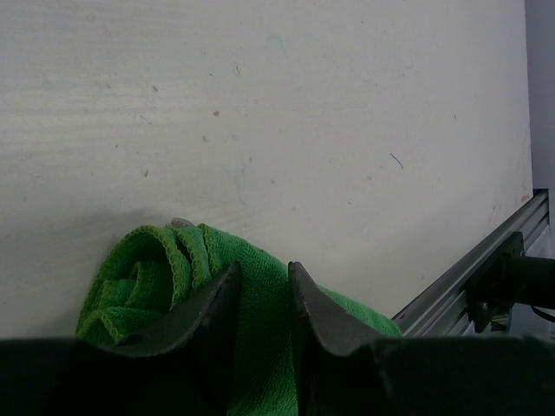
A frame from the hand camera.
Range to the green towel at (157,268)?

About 13.9 cm.

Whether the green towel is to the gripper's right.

No.

